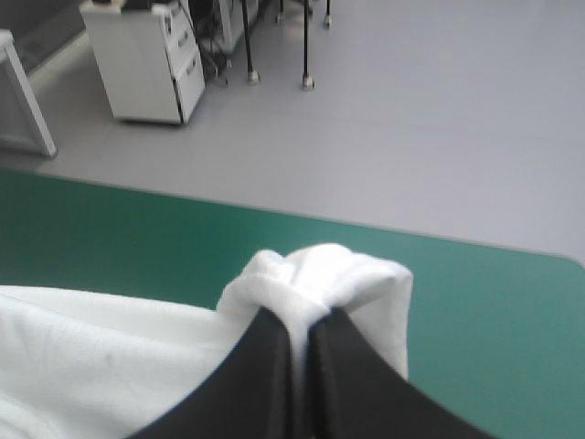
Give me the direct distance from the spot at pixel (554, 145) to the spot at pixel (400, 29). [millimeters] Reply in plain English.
The real-world distance between the spot at pixel (554, 145) and the spot at pixel (400, 29) is approximately 1300 mm.
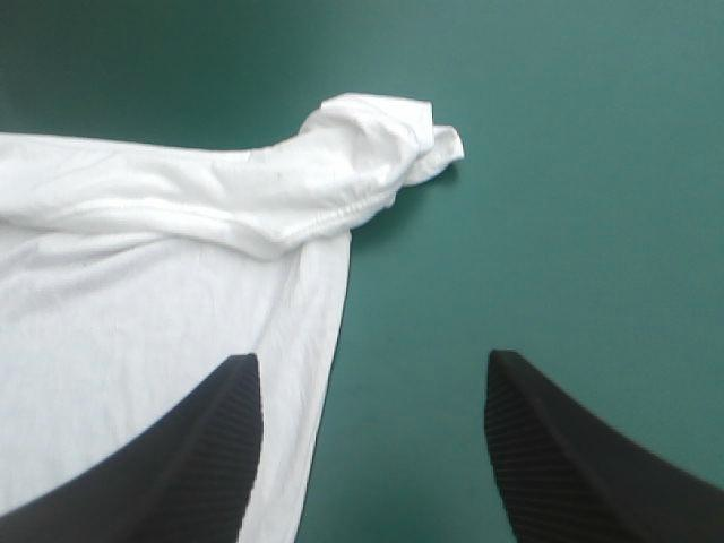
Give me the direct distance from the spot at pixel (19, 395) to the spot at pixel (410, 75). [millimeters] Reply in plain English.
The real-world distance between the spot at pixel (19, 395) and the spot at pixel (410, 75) is approximately 364 mm.
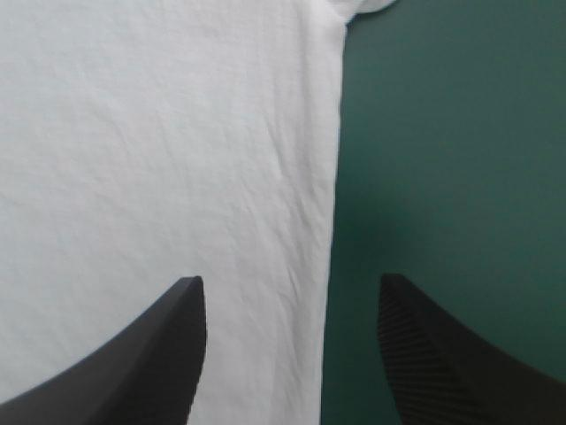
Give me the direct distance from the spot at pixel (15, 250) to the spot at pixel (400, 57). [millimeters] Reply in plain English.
The real-world distance between the spot at pixel (15, 250) and the spot at pixel (400, 57) is approximately 201 mm.
